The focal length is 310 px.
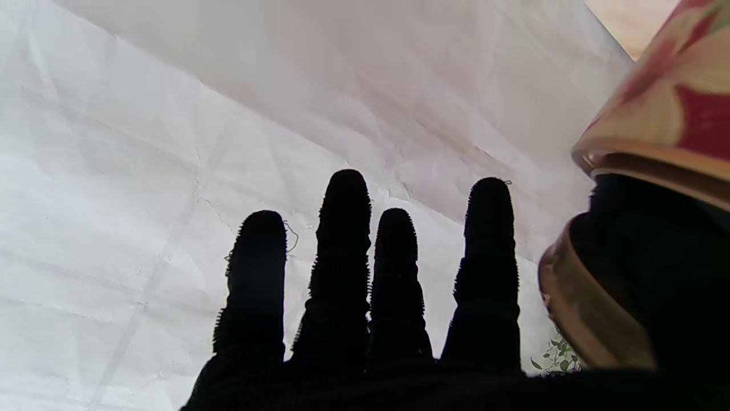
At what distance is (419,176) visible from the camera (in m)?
0.291

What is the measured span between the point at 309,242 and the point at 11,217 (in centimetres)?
19.2

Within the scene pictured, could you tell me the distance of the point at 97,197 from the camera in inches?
8.13

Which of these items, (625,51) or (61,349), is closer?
(61,349)

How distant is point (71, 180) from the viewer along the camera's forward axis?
0.199m

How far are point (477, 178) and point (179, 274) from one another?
27.9 centimetres

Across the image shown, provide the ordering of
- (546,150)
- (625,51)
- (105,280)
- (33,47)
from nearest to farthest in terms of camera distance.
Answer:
(33,47) → (105,280) → (625,51) → (546,150)

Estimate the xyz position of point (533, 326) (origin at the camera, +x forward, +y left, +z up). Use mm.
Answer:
(426, -222, -172)

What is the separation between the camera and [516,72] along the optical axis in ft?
0.992

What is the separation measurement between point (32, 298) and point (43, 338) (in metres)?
0.032

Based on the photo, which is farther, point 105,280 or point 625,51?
point 625,51

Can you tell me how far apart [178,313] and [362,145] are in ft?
0.652

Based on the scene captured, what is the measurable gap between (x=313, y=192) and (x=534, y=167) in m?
0.250

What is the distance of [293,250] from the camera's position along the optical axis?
10.46 inches

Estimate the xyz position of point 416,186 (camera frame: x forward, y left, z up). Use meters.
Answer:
(0.293, -0.043, 0.014)

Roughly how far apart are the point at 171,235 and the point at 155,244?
12 mm

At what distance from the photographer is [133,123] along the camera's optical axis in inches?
7.99

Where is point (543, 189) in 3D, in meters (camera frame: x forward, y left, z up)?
(0.364, -0.202, 0.014)

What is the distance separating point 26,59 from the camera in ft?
0.579

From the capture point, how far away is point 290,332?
0.279 metres

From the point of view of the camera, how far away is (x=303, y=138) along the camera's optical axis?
0.798 feet

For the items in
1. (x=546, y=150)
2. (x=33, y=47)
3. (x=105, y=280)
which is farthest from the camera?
(x=546, y=150)

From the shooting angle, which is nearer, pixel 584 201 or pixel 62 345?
pixel 62 345
